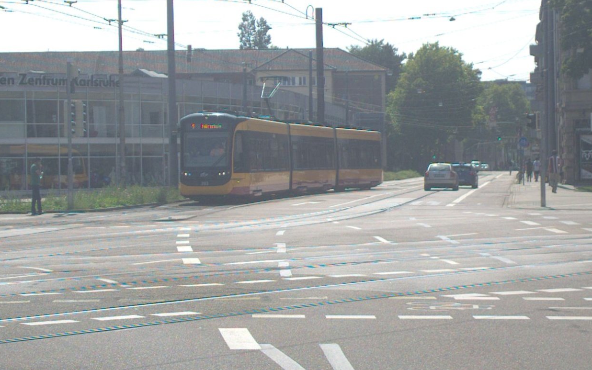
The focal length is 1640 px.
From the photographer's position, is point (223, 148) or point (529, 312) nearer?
point (529, 312)

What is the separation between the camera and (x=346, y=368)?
11867 millimetres

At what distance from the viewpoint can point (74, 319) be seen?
15.4 metres

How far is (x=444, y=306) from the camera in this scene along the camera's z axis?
16424 mm

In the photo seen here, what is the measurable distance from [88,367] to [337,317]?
157 inches

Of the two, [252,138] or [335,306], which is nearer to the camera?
[335,306]

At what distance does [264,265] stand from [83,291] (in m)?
4.67

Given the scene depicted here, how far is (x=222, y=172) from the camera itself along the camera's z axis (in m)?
60.6

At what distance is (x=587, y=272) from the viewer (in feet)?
68.3

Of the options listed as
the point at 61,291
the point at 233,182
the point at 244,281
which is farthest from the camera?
the point at 233,182

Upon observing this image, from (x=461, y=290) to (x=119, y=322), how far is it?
4.77m

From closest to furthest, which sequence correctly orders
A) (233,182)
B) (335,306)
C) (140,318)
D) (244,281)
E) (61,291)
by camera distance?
1. (140,318)
2. (335,306)
3. (61,291)
4. (244,281)
5. (233,182)

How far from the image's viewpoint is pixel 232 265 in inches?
902

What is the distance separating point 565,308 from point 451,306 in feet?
3.72

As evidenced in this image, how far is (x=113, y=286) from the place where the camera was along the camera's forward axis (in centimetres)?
1933

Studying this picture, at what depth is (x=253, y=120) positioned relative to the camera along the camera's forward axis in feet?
202

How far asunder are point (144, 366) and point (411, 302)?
565 cm

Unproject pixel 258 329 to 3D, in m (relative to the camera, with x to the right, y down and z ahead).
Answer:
(-0.32, 1.25, 14.30)

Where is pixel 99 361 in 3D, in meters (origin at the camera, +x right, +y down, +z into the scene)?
(-1.46, 1.31, 12.19)

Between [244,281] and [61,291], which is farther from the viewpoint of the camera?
[244,281]

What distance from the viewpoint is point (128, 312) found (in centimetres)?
1597

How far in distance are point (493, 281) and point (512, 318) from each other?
3862mm

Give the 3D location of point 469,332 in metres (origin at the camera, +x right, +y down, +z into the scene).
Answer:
(1.50, 1.27, 14.23)
